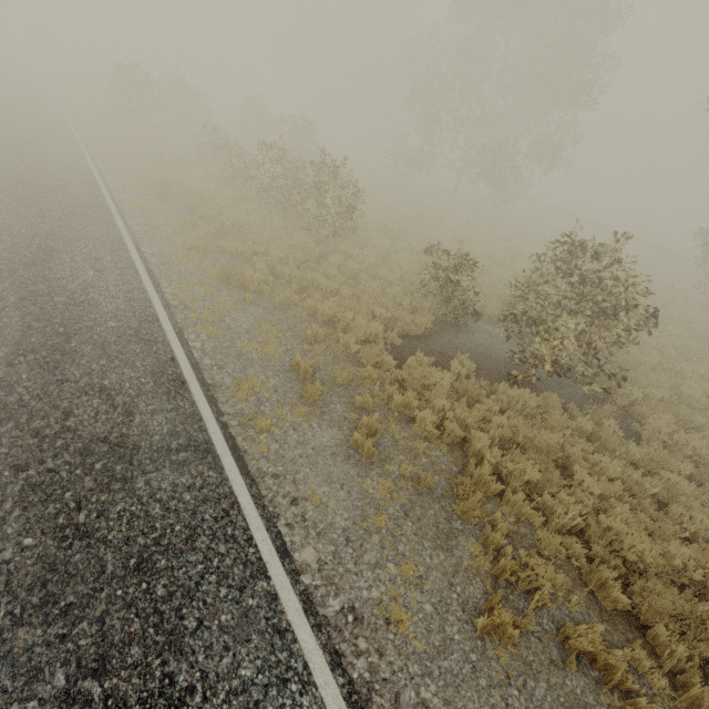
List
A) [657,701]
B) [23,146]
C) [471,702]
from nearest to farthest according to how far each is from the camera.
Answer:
[471,702] → [657,701] → [23,146]

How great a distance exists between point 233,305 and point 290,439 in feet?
13.9

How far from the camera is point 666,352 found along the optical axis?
1237 cm

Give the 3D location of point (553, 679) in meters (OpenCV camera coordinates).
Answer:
(2.24, 3.66, 3.99)

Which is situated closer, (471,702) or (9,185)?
(471,702)

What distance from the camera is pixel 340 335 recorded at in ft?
27.0

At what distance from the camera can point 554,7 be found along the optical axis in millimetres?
21250

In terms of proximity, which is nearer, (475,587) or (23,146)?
(475,587)

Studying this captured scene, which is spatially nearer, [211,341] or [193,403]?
[193,403]

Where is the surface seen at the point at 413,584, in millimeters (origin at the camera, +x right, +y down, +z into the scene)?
(746, 2893, 4461)

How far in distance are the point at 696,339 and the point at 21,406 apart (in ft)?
69.1

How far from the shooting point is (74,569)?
3564 millimetres

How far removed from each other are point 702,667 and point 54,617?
301 inches

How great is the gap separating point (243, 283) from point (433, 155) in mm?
22350

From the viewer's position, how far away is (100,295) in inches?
294

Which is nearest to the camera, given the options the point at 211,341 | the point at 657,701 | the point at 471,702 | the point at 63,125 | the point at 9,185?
the point at 471,702

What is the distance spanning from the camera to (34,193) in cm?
1084

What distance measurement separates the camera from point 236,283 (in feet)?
32.1

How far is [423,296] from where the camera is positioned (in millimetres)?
12039

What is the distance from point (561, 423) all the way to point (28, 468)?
881 cm

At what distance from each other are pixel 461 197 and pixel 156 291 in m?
30.7
